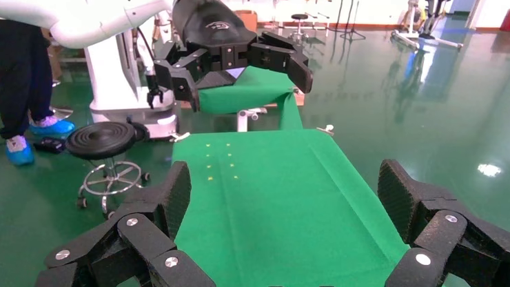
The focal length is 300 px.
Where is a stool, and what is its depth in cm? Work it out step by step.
Position in the image: (103, 140)
Edges: (100, 122), (114, 194)
Apparent size = √((114 - 100)² + (194 - 122)²) = 73 px
Actual size ≈ 35.8 cm
Distance = focal length · actual size / apparent size = 300 · 35.8 / 73 = 147.1 cm
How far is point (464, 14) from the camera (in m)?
5.081
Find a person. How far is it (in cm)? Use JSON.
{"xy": [14, 72], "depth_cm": 158.6}
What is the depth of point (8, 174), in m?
1.681
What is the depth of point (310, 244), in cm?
67.8
